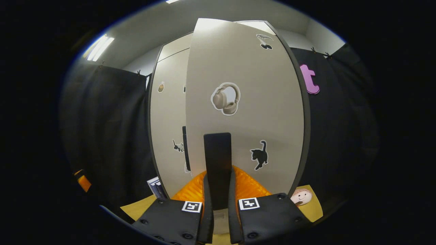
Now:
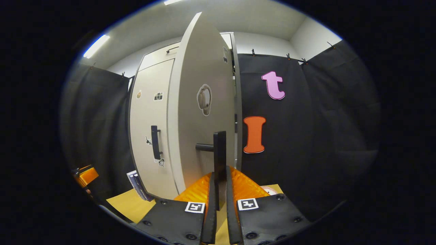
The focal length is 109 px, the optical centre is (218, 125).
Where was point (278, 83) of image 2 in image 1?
[312, 76]
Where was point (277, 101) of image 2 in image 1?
[313, 96]
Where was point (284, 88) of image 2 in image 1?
[317, 82]
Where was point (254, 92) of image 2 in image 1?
hidden
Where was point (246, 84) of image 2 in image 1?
hidden
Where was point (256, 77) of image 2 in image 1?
hidden
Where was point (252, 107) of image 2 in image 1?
hidden
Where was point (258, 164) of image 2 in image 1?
hidden
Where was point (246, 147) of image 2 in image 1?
hidden
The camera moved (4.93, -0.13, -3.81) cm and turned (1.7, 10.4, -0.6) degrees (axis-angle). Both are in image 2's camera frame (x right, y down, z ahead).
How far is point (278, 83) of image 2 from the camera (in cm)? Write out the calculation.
Same point in image 1: (312, 76)
Lens distortion: too large to triangulate
Estimated depth ≈ 31.1 cm
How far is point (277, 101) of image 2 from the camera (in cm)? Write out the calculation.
Same point in image 1: (313, 96)
Lens distortion: too large to triangulate
Estimated depth ≈ 31.4 cm
